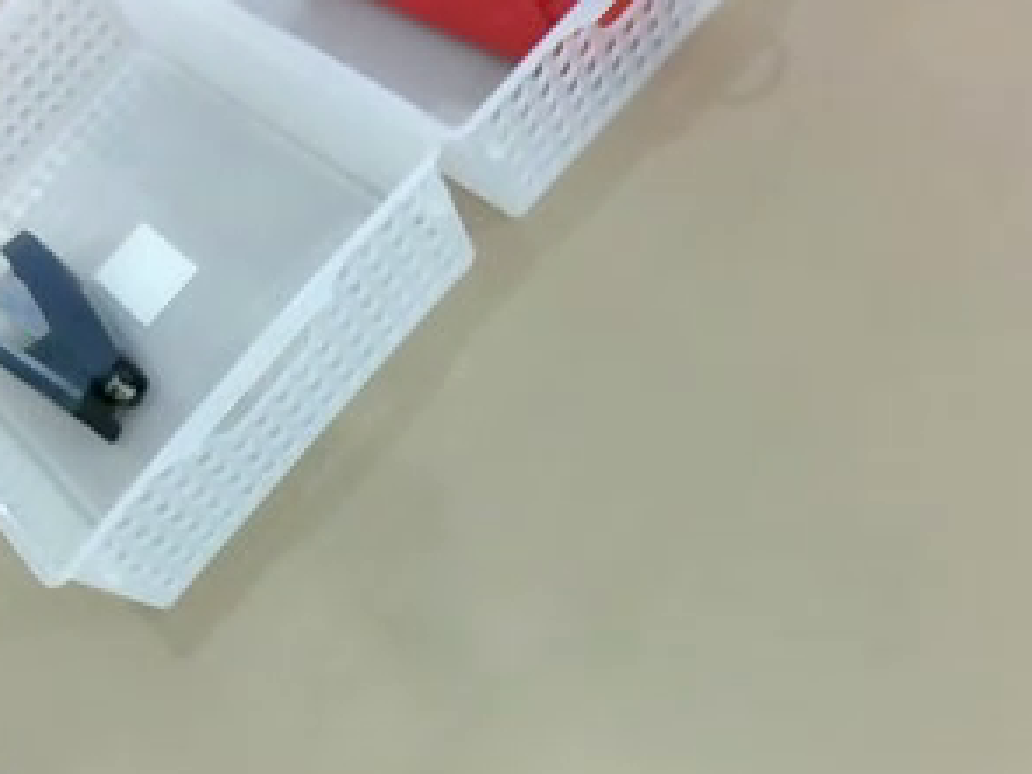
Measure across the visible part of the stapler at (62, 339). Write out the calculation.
Actual span ≈ 4.7 cm
Edge pixels: (22, 380), (96, 306)
Span in the image = sqrt((96 - 22)^2 + (380 - 306)^2) = 105 px
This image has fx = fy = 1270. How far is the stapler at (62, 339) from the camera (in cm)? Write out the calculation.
Distance = focal length * actual span / span in the image = 1270 * 4.7 / 105 = 56.8 cm
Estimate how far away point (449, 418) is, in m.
0.488
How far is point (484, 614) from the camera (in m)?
0.455
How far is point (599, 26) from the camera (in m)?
0.449
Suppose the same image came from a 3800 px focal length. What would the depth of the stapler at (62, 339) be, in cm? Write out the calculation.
Distance = focal length * actual span / span in the image = 3800 * 4.7 / 105 = 170.1 cm
